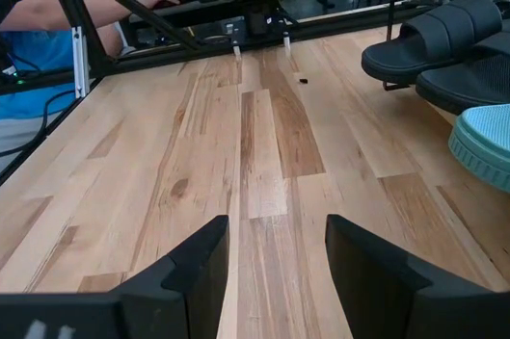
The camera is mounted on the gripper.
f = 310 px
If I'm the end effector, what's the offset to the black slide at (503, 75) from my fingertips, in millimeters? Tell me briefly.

Move the gripper 199 mm right, 42 mm up and 176 mm forward.

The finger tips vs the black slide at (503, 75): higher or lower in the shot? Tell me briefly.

In the shot, the finger tips appear lower than the black slide at (503, 75).

